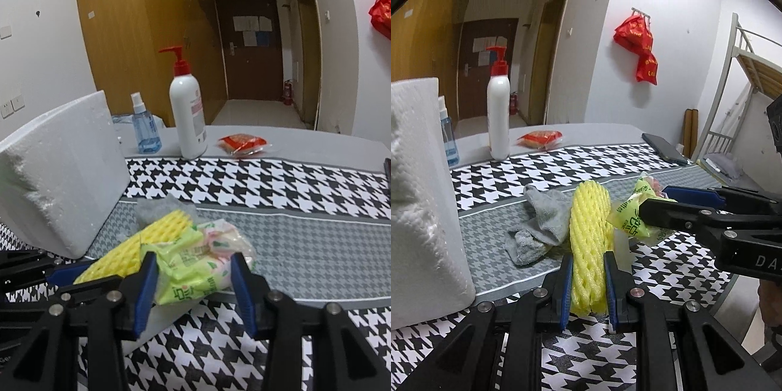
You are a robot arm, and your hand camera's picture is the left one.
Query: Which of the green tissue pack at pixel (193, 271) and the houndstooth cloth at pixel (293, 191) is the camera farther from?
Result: the houndstooth cloth
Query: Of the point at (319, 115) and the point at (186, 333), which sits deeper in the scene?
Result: the point at (319, 115)
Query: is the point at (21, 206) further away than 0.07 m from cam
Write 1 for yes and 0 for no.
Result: 1
